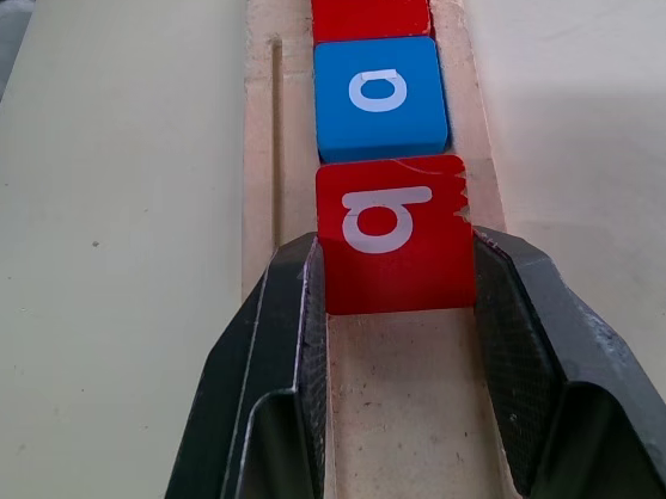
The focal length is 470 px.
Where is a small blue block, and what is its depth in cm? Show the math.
Pixel: (380, 110)
Edge pixels: (315, 103), (443, 93)
Span in pixels = sqrt((443 - 315)^2 + (103 - 93)^2) = 128 px
Actual span: about 3.1 cm
Distance = focal length * actual span / span in pixels = 470 * 3.1 / 128 = 11.4 cm
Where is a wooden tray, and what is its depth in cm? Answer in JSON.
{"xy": [410, 422], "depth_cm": 9.2}
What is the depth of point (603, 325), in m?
0.064
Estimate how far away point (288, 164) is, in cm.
11.2
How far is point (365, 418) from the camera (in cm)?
9.3
